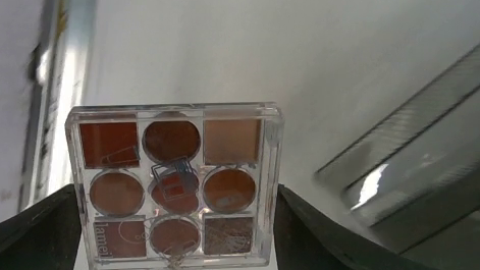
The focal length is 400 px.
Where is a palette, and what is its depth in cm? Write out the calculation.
Pixel: (176, 179)
Edge pixels: (77, 189), (277, 184)
Apparent span = √((277 - 77)² + (189 - 184)²) = 200 px
True span ≈ 6.8 cm
Depth = focal length · true span / apparent span = 400 · 6.8 / 200 = 13.6 cm
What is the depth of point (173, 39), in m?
0.30
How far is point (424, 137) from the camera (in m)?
0.33
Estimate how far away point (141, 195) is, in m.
0.14
